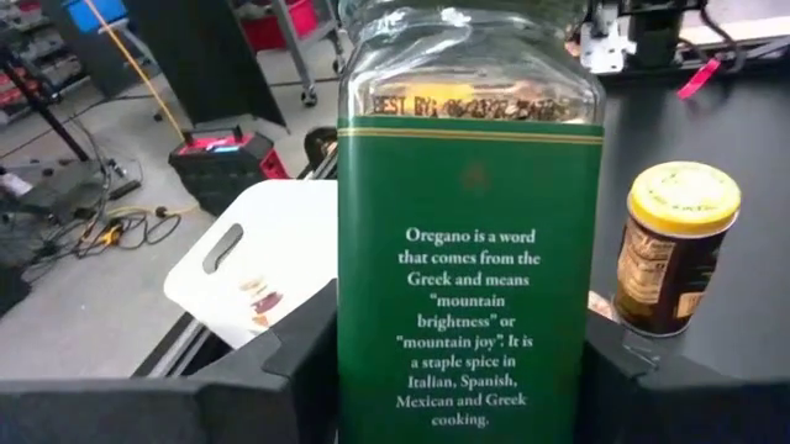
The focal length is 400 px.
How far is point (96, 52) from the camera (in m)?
3.624
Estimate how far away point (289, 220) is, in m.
0.373
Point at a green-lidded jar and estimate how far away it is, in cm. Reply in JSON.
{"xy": [470, 130], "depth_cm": 6.3}
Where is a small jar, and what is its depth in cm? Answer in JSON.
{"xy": [684, 196], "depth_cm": 20.7}
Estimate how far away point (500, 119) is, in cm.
6.3
